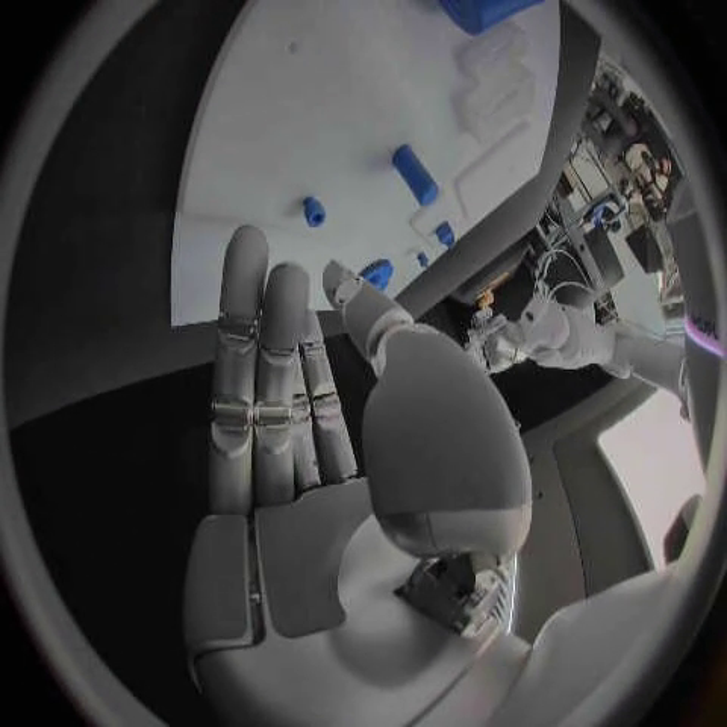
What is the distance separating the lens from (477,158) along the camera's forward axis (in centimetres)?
15.3

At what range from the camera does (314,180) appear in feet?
0.363

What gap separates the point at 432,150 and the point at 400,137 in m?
0.045

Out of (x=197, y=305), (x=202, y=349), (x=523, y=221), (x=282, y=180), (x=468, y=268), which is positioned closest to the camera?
(x=282, y=180)

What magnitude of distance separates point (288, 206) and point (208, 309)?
0.111 m

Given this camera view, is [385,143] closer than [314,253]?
Yes

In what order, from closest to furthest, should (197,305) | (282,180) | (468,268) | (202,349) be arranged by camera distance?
(282,180) < (197,305) < (202,349) < (468,268)

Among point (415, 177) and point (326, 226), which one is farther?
point (326, 226)

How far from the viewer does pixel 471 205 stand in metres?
0.229

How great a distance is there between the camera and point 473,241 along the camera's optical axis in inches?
14.38

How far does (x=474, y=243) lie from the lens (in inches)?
14.89

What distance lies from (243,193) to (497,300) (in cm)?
312.3

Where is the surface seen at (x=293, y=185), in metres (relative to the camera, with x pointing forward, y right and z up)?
(0.106, -0.041, 0.090)

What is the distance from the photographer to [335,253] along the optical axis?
0.199m

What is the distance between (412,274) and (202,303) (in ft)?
1.120

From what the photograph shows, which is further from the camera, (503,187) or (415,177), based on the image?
(503,187)

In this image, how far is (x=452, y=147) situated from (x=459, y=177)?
0.052 metres

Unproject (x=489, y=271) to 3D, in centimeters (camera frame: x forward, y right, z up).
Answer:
(117.6, 90.7, 50.5)

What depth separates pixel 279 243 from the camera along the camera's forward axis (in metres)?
0.144

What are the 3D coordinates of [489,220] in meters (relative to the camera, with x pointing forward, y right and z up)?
(0.303, 0.251, 0.218)

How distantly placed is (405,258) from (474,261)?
14.04 inches

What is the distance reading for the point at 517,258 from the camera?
1071 mm

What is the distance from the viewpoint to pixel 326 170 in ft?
0.353
